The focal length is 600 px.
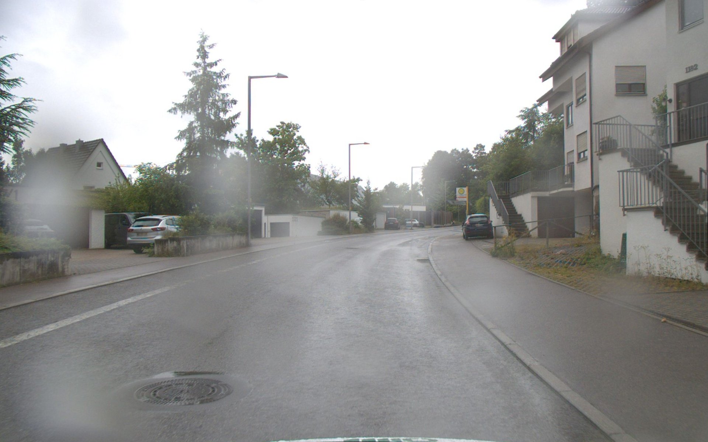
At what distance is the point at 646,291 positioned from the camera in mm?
11569

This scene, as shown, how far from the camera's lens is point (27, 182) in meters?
34.7

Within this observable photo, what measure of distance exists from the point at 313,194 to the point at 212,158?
38514mm

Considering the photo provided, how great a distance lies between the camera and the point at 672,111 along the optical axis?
737 inches

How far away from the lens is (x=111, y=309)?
9904mm

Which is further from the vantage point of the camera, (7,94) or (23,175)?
(23,175)

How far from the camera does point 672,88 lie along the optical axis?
18.7 meters

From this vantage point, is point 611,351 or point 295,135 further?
point 295,135

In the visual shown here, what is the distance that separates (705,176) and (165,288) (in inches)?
540

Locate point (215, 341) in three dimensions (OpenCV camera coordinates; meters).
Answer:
(-1.87, 1.54, 7.69)

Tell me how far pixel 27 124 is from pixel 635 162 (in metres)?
21.2

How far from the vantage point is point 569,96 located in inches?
1401

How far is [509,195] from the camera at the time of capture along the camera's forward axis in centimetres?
3907

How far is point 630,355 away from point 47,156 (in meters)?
35.8

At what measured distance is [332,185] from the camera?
75.2 metres

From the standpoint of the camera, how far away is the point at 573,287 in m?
12.5

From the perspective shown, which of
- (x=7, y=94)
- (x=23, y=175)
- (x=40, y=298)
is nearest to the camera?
(x=40, y=298)

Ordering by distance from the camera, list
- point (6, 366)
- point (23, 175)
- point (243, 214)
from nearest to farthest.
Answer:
1. point (6, 366)
2. point (243, 214)
3. point (23, 175)

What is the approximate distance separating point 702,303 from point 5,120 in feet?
73.5

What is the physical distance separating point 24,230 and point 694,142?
1726 cm

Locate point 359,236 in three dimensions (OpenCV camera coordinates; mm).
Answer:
(-19, 1538, 50785)

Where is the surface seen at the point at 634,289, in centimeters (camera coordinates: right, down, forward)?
(558, 140, 1212)

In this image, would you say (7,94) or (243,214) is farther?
(243,214)
